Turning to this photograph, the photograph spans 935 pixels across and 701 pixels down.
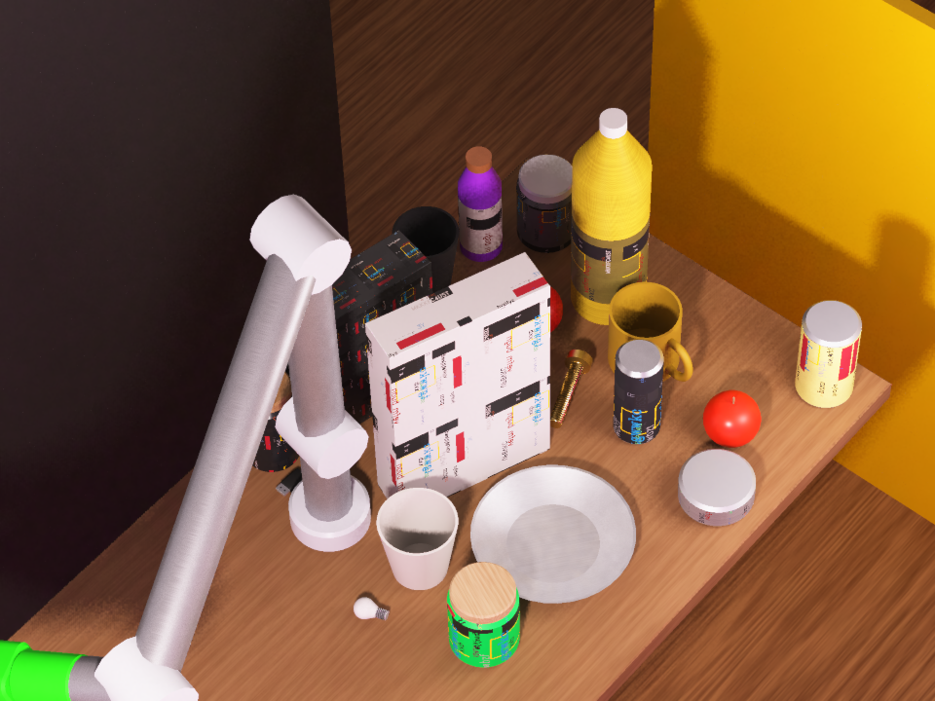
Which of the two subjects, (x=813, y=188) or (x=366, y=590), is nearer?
(x=366, y=590)

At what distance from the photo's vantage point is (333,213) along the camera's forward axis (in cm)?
399.6

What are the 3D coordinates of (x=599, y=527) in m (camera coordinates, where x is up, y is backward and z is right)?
(-0.194, -3.265, 0.145)

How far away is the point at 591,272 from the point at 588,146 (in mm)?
178

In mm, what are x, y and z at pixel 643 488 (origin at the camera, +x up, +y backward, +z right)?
(-153, -3302, 195)

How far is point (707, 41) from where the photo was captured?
3.655 m

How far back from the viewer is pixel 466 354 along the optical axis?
311.2cm

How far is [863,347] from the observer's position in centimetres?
385.8

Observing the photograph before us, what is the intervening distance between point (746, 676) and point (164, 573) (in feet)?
4.222

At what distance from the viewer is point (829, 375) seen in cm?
330.8

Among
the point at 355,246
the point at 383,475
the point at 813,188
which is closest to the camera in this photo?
the point at 383,475

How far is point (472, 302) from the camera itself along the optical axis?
308.7cm

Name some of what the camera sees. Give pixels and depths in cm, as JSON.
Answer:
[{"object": "bottle", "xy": [479, 207], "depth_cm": 342.1}, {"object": "plate", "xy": [555, 533], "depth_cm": 326.4}]

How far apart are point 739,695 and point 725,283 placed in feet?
2.163

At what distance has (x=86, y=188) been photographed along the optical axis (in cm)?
347.9

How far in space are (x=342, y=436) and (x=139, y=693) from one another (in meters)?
0.461

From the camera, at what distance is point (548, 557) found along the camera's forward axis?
3245 mm

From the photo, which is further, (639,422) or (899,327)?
(899,327)
